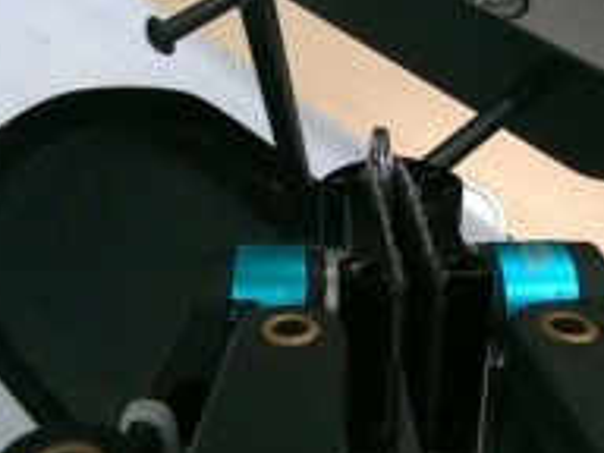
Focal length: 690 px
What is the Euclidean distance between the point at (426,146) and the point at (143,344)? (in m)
0.183 meters

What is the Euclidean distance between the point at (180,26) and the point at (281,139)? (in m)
0.122 meters

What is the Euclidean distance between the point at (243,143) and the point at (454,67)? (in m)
0.216 meters

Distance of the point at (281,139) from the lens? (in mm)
264 millimeters

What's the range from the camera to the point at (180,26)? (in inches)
5.7 inches

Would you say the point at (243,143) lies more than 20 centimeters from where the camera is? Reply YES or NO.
YES

